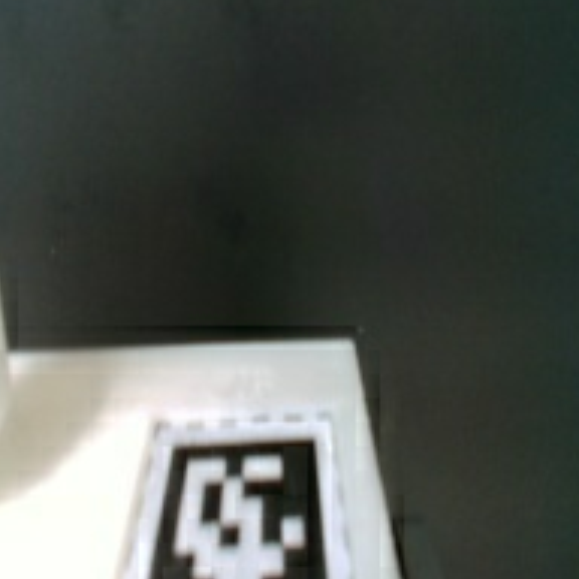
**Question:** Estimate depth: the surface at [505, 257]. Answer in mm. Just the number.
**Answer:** 133

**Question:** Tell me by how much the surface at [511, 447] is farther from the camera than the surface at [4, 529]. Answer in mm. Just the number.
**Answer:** 75

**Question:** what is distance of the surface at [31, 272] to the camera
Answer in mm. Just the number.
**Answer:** 128

